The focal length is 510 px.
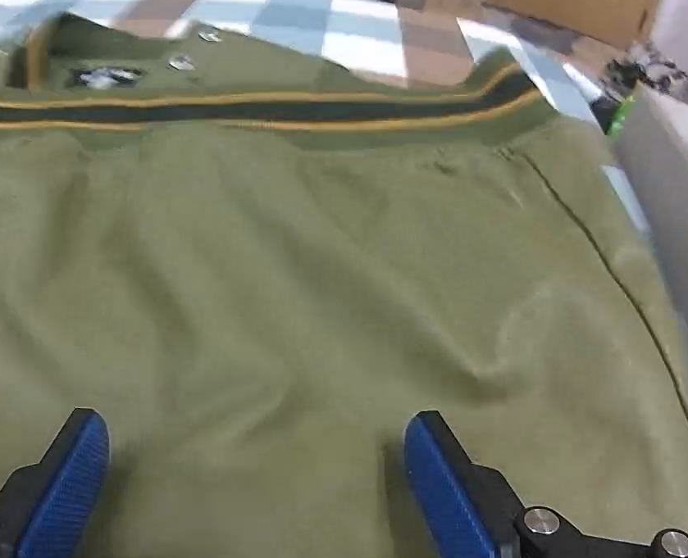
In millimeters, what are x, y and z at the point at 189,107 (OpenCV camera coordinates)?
(-72, -83, 224)

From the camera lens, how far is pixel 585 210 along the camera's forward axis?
0.198 m

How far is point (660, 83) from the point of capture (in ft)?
4.551

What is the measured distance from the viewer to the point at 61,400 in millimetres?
120

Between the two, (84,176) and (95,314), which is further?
(84,176)

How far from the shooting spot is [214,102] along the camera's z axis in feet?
0.745

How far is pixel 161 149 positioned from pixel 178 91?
6.1 cm

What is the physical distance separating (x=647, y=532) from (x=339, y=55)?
344 millimetres

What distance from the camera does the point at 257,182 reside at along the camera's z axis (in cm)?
18.2

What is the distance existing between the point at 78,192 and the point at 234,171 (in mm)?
63

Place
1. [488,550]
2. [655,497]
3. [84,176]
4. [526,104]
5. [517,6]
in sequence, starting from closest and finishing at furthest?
[488,550] → [655,497] → [84,176] → [526,104] → [517,6]

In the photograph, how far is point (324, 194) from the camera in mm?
184

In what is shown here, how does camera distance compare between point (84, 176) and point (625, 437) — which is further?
point (84, 176)

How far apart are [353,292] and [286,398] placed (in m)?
0.041

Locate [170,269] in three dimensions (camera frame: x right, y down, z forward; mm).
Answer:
(-55, -3, 153)

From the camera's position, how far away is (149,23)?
355 mm

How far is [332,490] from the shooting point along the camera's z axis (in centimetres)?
11.3

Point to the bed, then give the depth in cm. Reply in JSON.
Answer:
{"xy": [311, 18], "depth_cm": 38.8}
